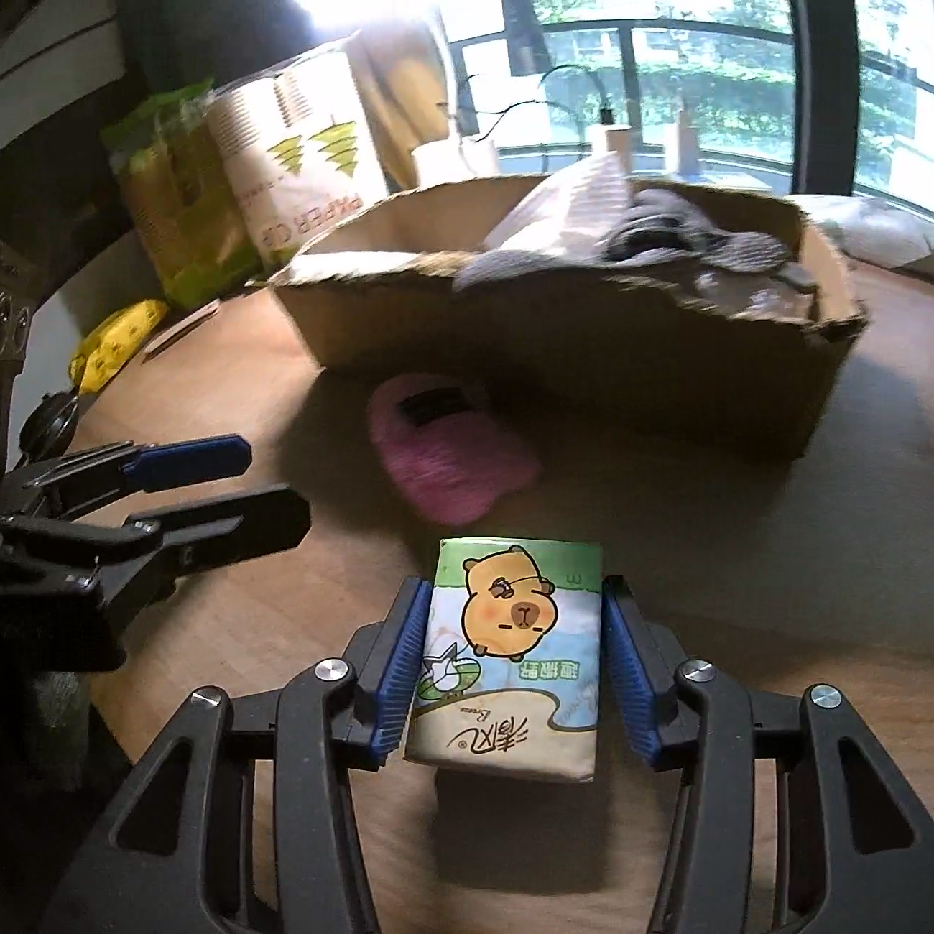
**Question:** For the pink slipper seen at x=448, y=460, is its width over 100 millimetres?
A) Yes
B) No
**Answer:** B)

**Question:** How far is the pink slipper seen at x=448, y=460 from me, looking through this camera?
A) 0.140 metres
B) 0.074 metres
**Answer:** A)

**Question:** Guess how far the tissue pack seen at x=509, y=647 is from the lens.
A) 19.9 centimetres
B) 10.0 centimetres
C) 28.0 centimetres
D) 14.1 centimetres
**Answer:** B)

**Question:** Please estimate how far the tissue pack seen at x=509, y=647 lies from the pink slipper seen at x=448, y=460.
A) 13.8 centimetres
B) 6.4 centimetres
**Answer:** B)

